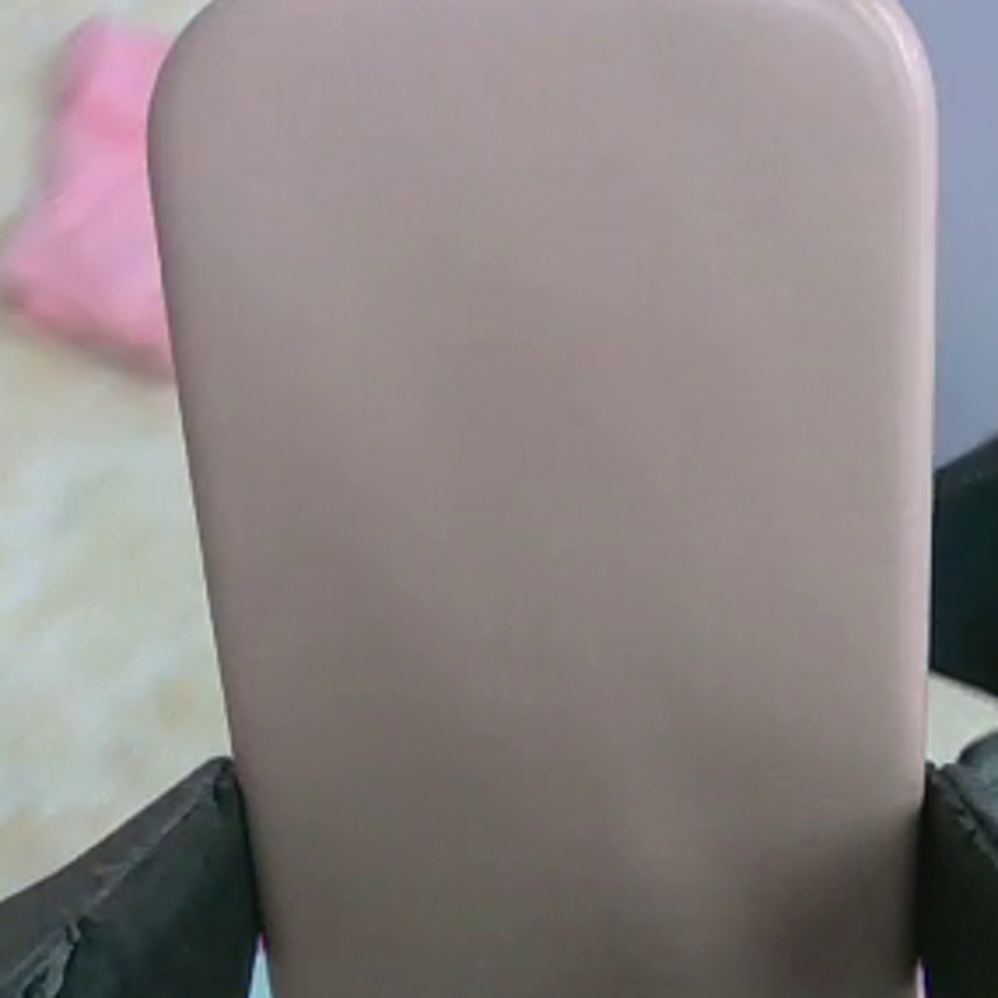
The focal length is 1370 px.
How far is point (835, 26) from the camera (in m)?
0.11
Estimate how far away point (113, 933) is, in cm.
10.0
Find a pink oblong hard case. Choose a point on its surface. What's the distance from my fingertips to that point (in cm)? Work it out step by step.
Where the fingertips would meet: pixel (594, 802), depth ≈ 14.9 cm
Pink oblong hard case: pixel (548, 239), depth ≈ 11.5 cm
Forward = object depth - fingertip depth = 11.5 - 14.9 = -3.4 cm
Right of the fingertips ≈ -0.4 cm
Down from the fingertips ≈ -5.1 cm
Distance = √(forward² + right² + down²) = √((-3.4)² + (-0.4)² + (-5.1)²) = 6.1 cm
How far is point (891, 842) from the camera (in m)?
0.13
